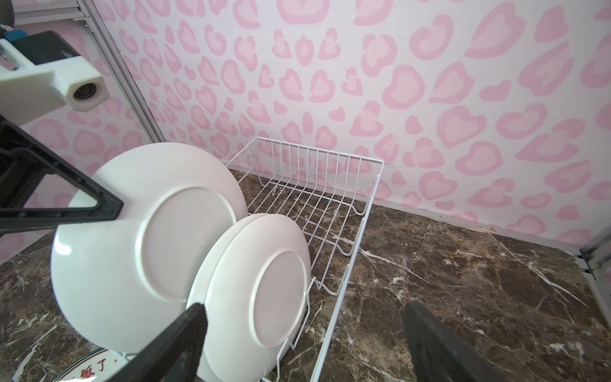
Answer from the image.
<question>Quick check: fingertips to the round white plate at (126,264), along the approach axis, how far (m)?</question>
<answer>~0.070 metres</answer>
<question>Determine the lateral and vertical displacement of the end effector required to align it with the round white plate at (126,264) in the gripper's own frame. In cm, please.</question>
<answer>14.9 centimetres to the left and 4.2 centimetres down</answer>
